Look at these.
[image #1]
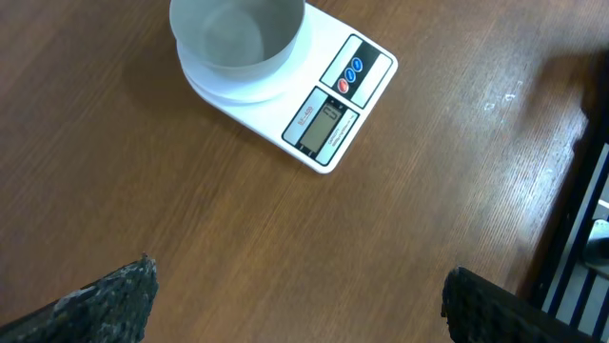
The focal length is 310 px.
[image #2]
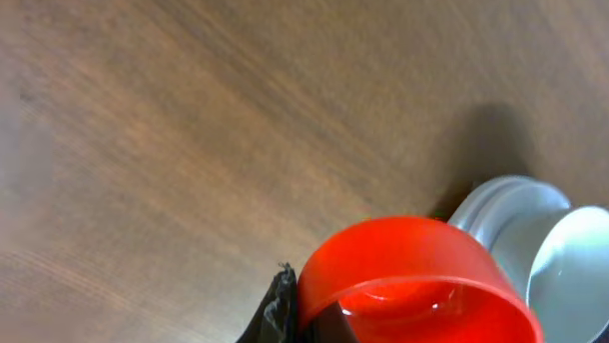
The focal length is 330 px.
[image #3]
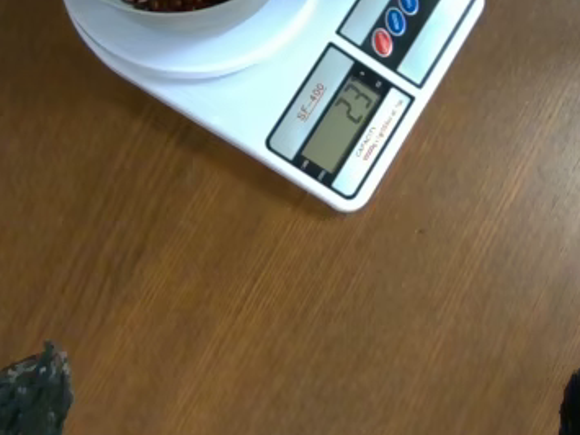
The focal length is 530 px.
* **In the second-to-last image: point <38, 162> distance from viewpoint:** 8.0 inches
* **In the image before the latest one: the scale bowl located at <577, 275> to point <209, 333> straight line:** 13.0 inches
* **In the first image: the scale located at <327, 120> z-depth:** 12.6 inches
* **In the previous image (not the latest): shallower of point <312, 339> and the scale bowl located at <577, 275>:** point <312, 339>
